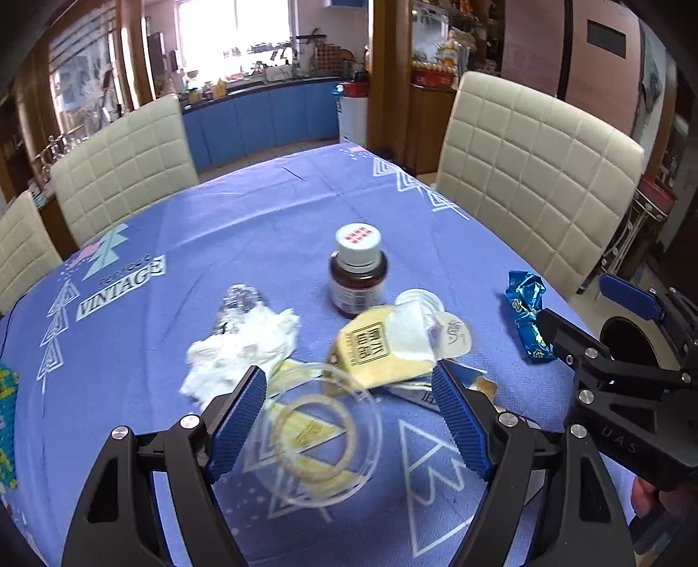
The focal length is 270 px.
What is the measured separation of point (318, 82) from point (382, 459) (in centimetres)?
326.5

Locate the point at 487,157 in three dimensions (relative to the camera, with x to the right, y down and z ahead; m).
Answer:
(0.274, -0.275, 0.429)

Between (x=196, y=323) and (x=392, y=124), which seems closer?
(x=196, y=323)

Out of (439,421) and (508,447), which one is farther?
(439,421)

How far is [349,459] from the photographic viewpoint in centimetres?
15.2

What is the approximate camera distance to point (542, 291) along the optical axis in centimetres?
19.2

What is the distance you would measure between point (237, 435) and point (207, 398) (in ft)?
0.30

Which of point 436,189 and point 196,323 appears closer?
point 196,323

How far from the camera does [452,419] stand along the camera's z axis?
0.289ft

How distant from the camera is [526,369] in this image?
7.29 inches

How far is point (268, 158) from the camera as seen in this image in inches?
97.94

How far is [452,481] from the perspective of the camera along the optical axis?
0.14m

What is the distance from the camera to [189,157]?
1.647 ft

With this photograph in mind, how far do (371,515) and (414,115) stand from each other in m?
1.88

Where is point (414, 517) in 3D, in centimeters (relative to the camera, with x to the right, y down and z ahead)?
(4.1, 14.0, 12.3)

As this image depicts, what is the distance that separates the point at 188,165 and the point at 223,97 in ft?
8.09

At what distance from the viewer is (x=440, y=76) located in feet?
3.83
